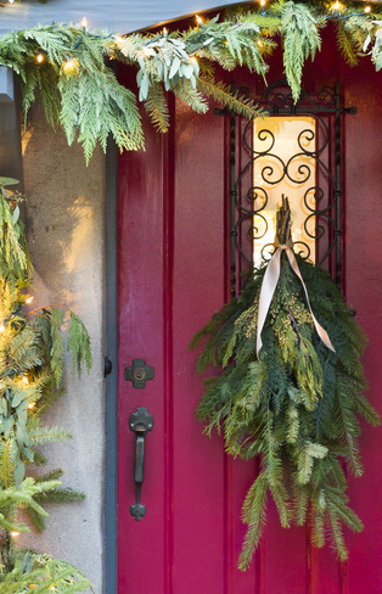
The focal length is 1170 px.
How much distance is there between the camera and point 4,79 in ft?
11.0

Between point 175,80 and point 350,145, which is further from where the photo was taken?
point 350,145

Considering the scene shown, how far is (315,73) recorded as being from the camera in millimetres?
4111

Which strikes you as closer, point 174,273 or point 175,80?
point 175,80

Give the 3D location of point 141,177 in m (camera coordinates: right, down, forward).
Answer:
(-0.17, -0.41, 4.09)

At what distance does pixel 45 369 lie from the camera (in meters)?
3.75

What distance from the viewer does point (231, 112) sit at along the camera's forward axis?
4116mm

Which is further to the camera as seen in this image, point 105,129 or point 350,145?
point 350,145

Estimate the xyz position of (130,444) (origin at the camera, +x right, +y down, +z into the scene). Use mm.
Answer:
(-209, 515, 4055)

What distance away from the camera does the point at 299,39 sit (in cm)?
326

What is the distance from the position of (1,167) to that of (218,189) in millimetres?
802

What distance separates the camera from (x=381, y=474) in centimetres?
403

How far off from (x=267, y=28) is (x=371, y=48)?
0.32 meters

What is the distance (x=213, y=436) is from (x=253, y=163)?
0.96 meters

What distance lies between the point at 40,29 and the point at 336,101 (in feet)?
3.97

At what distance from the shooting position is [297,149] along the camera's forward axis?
13.5ft

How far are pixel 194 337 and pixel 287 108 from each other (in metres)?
0.86

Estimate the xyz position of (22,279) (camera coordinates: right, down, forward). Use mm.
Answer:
(-527, -52, 3731)

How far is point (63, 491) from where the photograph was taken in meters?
3.77

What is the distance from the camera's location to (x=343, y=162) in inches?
161

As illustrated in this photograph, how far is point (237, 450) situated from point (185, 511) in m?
0.37
